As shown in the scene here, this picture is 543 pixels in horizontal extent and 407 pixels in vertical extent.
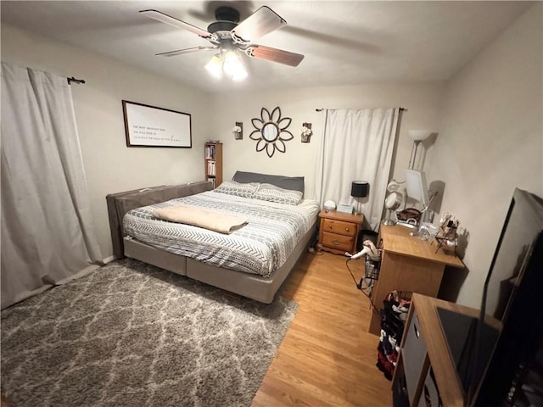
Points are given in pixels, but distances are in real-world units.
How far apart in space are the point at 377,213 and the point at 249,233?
2093mm

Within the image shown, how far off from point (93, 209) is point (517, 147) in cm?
362

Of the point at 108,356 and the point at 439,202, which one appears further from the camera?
the point at 439,202

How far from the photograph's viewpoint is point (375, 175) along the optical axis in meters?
3.11

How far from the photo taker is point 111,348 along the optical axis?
1.52 metres

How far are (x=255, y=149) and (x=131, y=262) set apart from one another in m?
2.48

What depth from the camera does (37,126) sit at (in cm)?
194

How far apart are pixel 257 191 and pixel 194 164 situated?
1308 mm

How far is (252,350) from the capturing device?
5.17 ft

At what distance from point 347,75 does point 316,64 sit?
0.58 m

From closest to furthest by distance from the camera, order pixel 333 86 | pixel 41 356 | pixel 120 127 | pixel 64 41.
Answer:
pixel 41 356 < pixel 64 41 < pixel 120 127 < pixel 333 86

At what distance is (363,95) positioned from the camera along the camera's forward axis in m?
3.03

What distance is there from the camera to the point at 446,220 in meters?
1.60

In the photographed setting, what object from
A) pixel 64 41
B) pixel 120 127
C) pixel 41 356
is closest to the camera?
pixel 41 356

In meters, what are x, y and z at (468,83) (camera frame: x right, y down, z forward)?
(1.81, -1.10, 1.99)

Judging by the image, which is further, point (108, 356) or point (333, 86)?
point (333, 86)

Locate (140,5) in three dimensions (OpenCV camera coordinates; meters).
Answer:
(-0.89, -1.35, 1.48)

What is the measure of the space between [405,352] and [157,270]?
2.42 m

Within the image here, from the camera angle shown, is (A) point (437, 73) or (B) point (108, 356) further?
(A) point (437, 73)

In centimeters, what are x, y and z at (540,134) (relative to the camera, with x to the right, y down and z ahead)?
(128, -33, 103)

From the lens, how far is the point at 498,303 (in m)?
0.70

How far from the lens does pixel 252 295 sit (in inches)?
75.8

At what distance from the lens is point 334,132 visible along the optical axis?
321 cm
